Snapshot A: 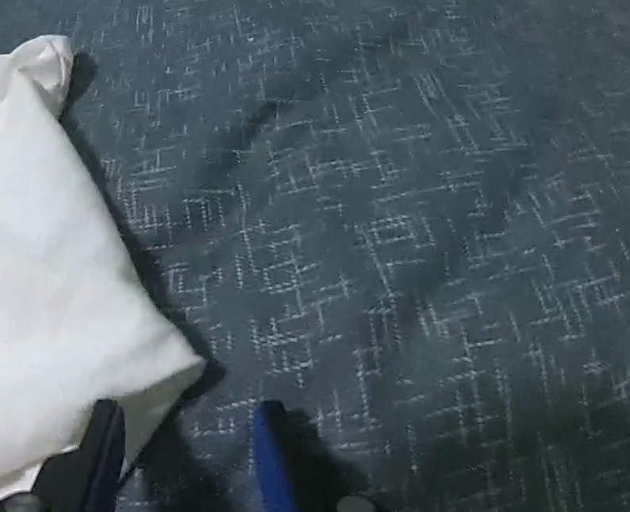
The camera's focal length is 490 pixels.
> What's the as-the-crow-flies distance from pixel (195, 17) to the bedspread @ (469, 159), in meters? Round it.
~0.18 m.
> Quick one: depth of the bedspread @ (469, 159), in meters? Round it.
~0.17 m.
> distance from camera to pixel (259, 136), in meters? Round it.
~0.19 m.
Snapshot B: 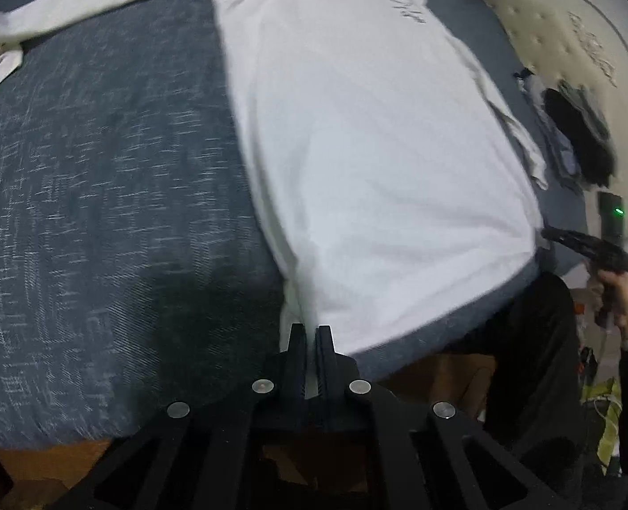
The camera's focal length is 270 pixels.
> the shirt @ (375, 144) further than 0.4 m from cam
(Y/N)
N.
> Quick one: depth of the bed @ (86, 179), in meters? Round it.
~0.12 m.
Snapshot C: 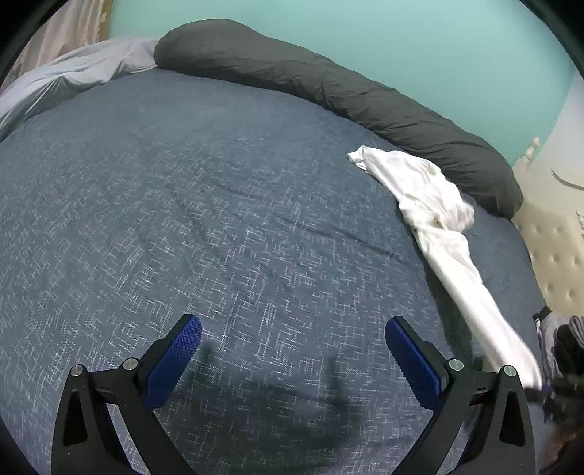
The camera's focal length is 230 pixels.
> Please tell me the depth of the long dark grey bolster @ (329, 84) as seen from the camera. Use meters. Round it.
~0.61 m.
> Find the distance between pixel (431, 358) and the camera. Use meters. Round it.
~0.07 m.
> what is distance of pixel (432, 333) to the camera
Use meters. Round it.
~0.24 m.
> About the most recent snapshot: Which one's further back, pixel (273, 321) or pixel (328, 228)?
Pixel (328, 228).
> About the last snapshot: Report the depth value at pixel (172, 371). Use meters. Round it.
~0.08 m.
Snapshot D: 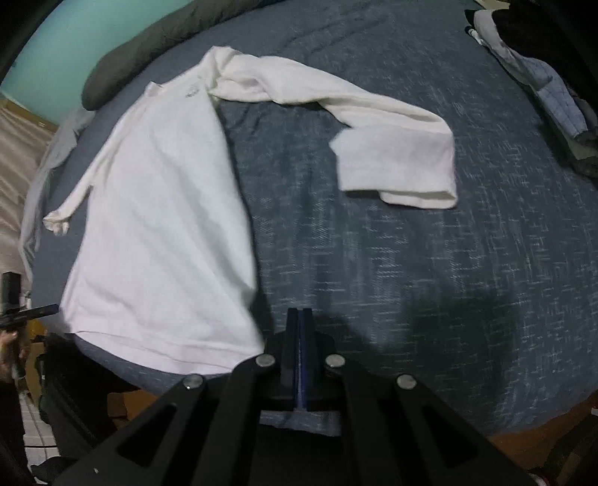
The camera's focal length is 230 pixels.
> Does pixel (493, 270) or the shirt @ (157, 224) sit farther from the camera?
The shirt @ (157, 224).
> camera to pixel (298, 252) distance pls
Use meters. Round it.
~0.17 m.
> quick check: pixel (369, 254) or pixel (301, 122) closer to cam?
Pixel (369, 254).
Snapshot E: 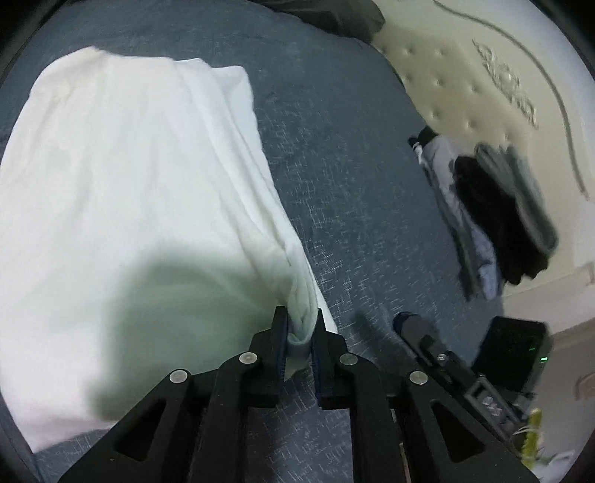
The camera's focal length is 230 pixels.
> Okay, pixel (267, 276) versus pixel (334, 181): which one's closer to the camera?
Pixel (267, 276).
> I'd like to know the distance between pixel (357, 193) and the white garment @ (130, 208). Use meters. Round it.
~0.24 m.
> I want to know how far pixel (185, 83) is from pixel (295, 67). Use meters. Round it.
~0.25 m.
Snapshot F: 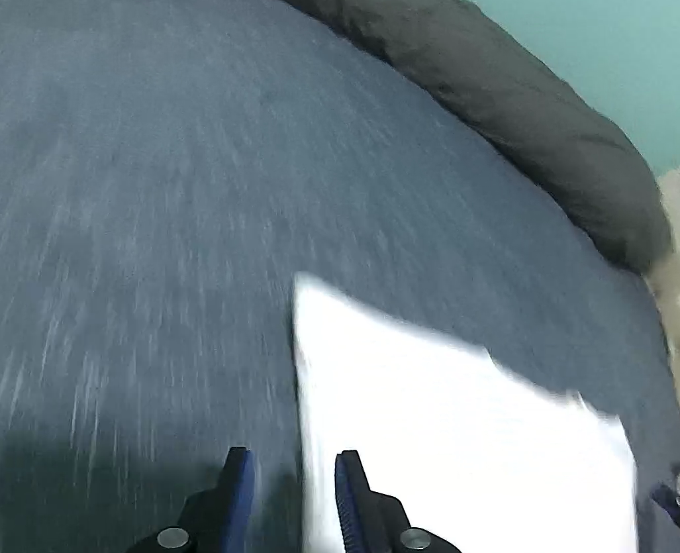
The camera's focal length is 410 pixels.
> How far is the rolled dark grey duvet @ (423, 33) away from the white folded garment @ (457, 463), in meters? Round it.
~0.50 m.
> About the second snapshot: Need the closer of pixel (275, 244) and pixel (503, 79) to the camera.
Pixel (275, 244).
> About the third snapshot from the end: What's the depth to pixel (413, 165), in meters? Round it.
~0.15 m.
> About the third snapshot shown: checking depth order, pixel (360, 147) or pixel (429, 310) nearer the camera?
Pixel (429, 310).
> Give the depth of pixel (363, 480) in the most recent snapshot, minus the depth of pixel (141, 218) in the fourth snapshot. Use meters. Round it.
-0.14 m.
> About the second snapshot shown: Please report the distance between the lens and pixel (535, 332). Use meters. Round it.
~0.34 m.
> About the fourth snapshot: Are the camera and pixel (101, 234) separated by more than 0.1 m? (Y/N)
Y.
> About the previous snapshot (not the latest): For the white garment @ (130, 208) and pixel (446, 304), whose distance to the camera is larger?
Pixel (446, 304).
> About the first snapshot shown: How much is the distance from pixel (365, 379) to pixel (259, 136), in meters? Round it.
~0.10 m.
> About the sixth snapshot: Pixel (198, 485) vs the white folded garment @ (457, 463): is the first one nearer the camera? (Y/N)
Y.
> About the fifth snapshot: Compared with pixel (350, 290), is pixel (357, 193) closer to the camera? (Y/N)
N.
